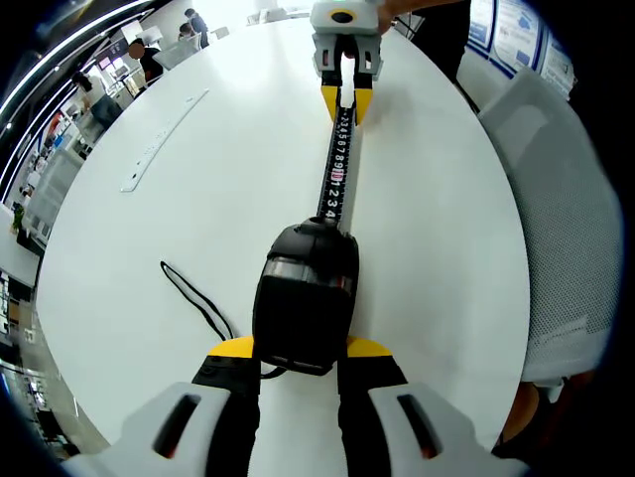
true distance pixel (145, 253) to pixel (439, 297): 31.2 cm
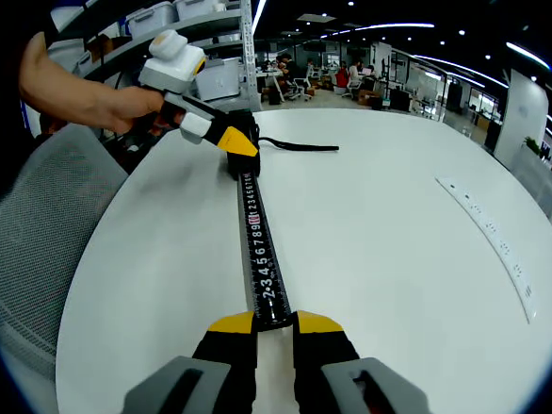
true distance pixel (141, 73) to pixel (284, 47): 593.1 cm
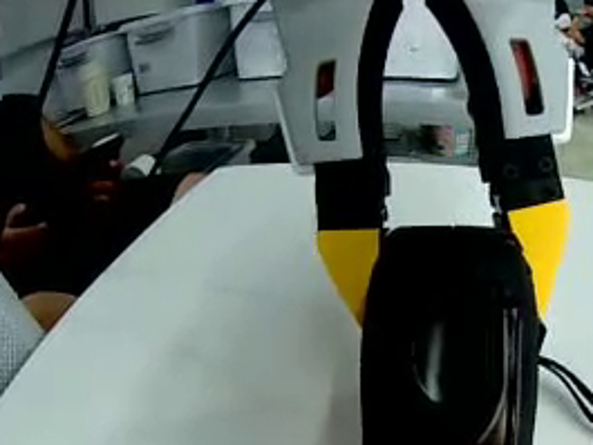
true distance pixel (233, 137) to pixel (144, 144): 40.8 cm
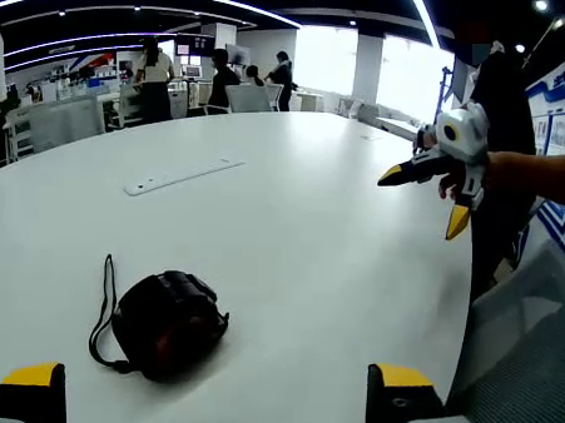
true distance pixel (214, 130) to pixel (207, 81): 322.6 cm
